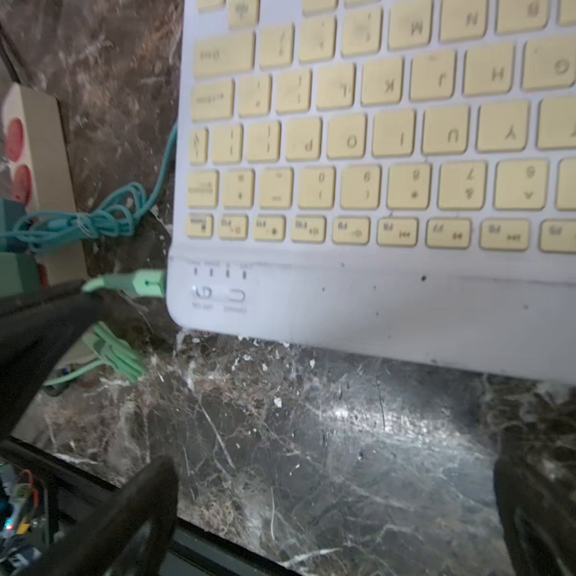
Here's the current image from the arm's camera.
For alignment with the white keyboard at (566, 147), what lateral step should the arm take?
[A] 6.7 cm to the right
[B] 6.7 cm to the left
[A] 6.7 cm to the right
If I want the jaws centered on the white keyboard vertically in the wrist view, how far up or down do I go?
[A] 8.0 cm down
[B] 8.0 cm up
[B] 8.0 cm up
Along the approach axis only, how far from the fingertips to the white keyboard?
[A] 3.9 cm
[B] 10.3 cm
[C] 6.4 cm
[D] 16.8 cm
[A] 3.9 cm
